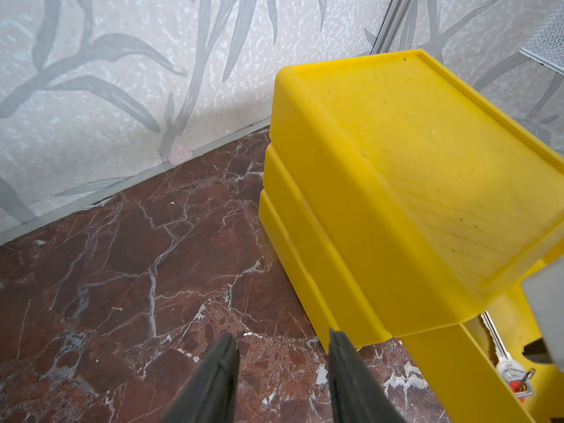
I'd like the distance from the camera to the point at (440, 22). 54.2 cm
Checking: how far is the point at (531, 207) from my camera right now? 16.2 cm
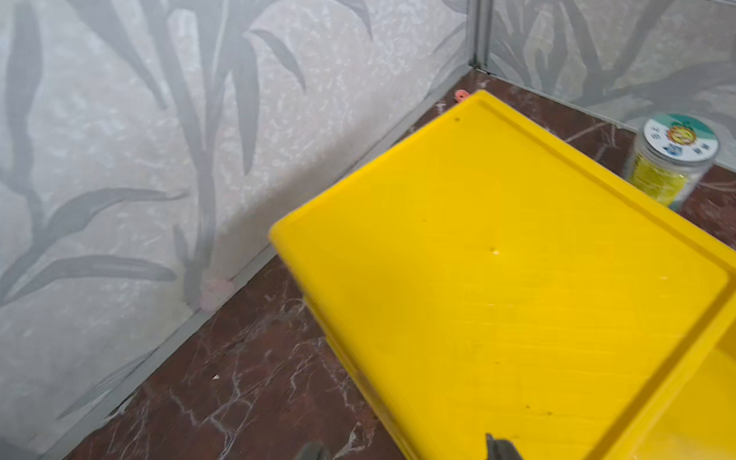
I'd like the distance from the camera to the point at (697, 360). 16.2 cm
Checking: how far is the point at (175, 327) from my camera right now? 49.7 cm
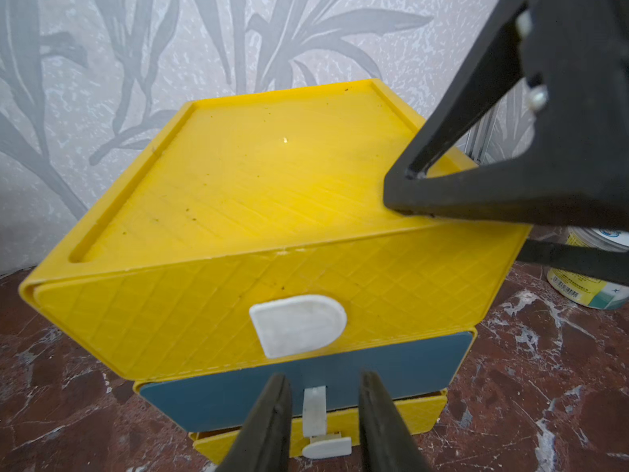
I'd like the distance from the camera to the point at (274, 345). 12.1 cm
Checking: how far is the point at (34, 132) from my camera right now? 40.1 cm
